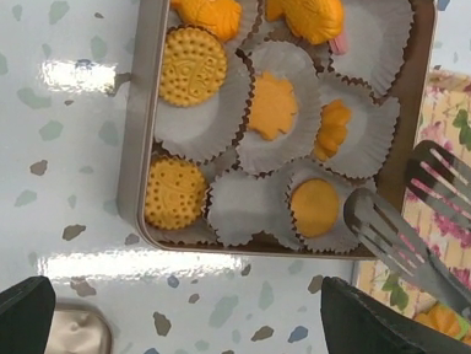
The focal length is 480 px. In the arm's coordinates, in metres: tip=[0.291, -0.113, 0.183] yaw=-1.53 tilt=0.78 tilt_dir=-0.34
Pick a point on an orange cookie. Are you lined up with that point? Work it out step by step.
Orange cookie: pixel (177, 183)
Going straight down, the gripper lands at: (102, 213)
Error right in the picture ≈ 0.047 m
Error up in the picture ≈ 0.018 m
Picture right, in the arm's axes = (cos(yaw), sin(yaw)) = (cos(-1.53), sin(-1.53)) = (0.041, -0.999)
Picture up, in the arm's axes = (-sin(yaw), cos(yaw)) = (0.999, 0.041)
Move = error right * picture right + error up * picture up = 0.047 * (0.041, -0.999) + 0.018 * (0.999, 0.041) = (0.020, -0.046) m
Goal = tip + move = (0.291, -0.113) + (0.020, -0.046) = (0.311, -0.159) m
Distance to move = sqrt(0.020^2 + (-0.046)^2) = 0.050 m
Lined up (within 0.02 m)? 0.050 >= 0.02, so no
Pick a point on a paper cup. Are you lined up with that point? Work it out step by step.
Paper cup: pixel (363, 153)
Going straight down, the gripper lands at: (102, 213)
Error right in the picture ≈ 0.186 m
Error up in the picture ≈ 0.037 m
Picture right, in the arm's axes = (cos(yaw), sin(yaw)) = (cos(-1.53), sin(-1.53)) = (0.041, -0.999)
Picture up, in the arm's axes = (-sin(yaw), cos(yaw)) = (0.999, 0.041)
Move = error right * picture right + error up * picture up = 0.186 * (0.041, -0.999) + 0.037 * (0.999, 0.041) = (0.045, -0.184) m
Goal = tip + move = (0.291, -0.113) + (0.045, -0.184) = (0.336, -0.297) m
Distance to move = sqrt(0.045^2 + (-0.184)^2) = 0.189 m
Lined up (within 0.02 m)? 0.189 >= 0.02, so no
